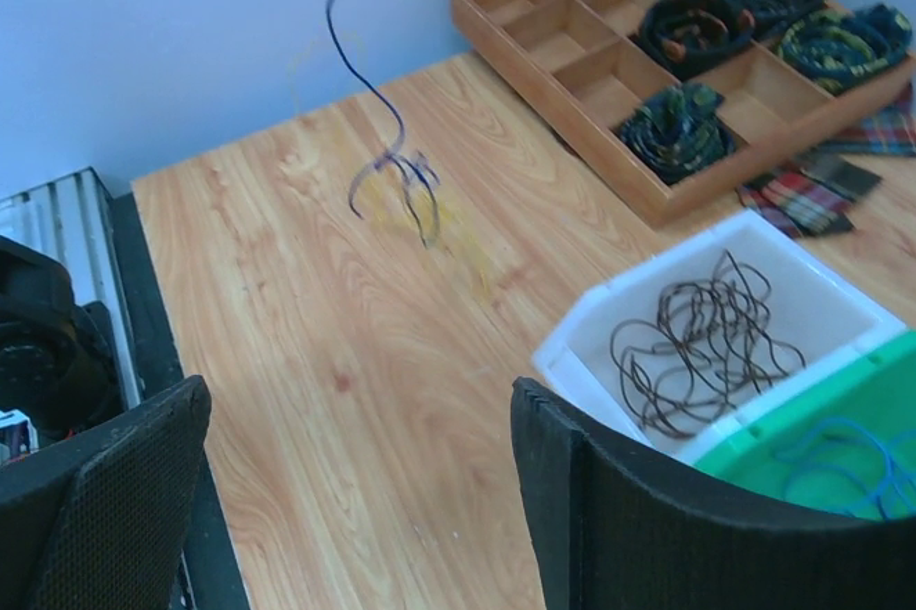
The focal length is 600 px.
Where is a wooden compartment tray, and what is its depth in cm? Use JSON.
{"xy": [551, 33], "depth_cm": 63.3}
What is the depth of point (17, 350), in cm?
36.3
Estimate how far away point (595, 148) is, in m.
0.53
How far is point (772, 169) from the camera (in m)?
0.52
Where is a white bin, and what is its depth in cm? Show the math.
Location: (828, 318)
Opposite edges: (661, 253), (762, 413)
Apparent size = sqrt((762 - 661)**2 + (413 - 253)**2) = 189 px
Physical size ~ 12.2 cm
Distance from the camera = focal length * physical size / apparent size = 600 * 12.2 / 189 = 38.7 cm
